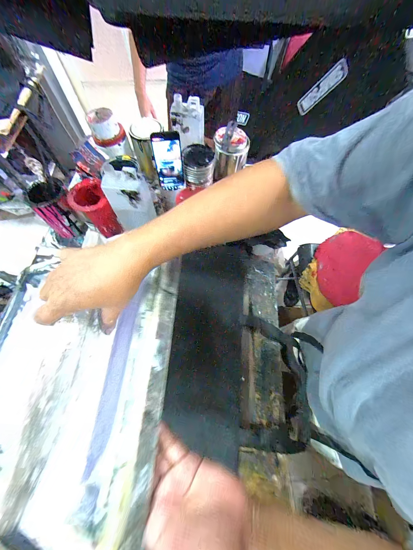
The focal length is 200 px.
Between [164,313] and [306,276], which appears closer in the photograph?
[164,313]

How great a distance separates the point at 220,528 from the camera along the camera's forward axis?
19.0 cm

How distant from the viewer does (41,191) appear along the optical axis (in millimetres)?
570

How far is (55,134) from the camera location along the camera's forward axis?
536 mm

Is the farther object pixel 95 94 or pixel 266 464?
pixel 95 94

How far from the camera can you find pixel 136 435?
8.69 inches

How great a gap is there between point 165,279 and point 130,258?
8.8 cm

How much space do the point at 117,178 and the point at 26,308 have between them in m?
0.410

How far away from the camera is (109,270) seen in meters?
0.220

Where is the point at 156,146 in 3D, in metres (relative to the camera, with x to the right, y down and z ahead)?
(-0.135, -0.346, 0.547)

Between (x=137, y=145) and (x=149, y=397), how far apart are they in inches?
28.43

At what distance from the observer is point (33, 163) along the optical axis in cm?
54.4

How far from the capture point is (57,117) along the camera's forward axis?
51.5cm

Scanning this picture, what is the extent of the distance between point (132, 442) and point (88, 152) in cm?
70.0

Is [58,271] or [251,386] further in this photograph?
[251,386]

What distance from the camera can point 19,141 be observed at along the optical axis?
512mm

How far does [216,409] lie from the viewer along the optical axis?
469mm

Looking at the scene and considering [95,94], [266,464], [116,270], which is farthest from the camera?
[95,94]

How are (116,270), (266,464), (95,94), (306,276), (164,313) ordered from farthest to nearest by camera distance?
(95,94), (306,276), (266,464), (164,313), (116,270)

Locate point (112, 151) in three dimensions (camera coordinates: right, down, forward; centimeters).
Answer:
(-29.9, -39.0, 64.4)

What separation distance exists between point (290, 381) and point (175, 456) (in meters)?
0.374

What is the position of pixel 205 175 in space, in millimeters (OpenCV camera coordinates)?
(-4, -317, 646)

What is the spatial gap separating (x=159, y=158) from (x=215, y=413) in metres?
0.674
